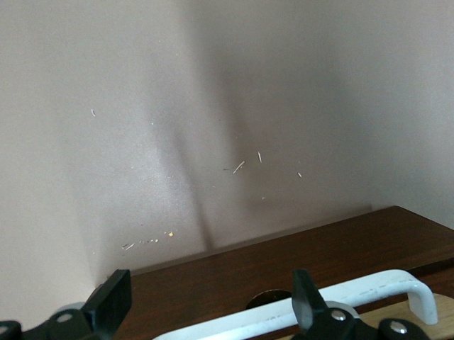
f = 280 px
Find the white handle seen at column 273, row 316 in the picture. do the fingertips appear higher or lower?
higher

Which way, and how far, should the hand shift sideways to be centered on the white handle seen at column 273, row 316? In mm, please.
33mm right

